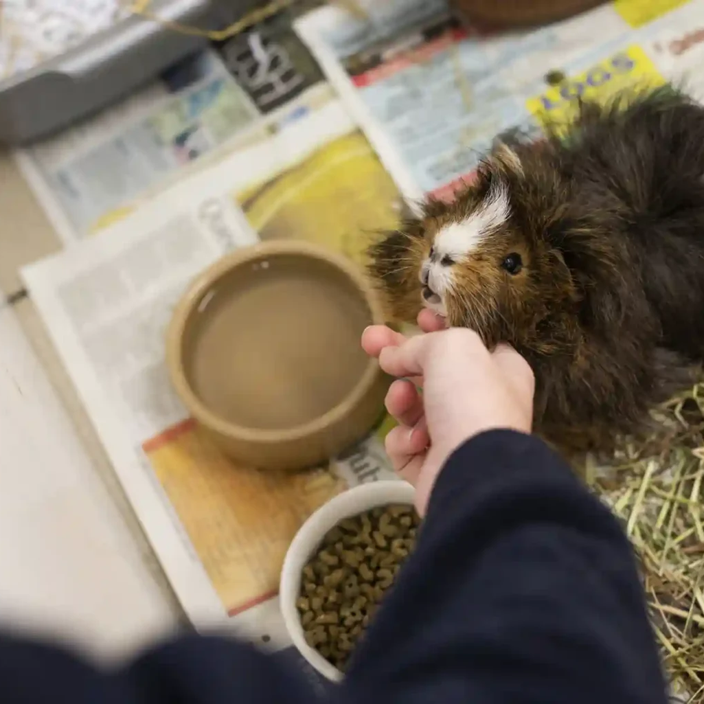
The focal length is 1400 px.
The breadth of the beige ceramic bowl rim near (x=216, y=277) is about 14.1 cm.
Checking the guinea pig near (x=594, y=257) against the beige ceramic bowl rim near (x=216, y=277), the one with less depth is the guinea pig.
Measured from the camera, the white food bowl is 86.0 cm away.
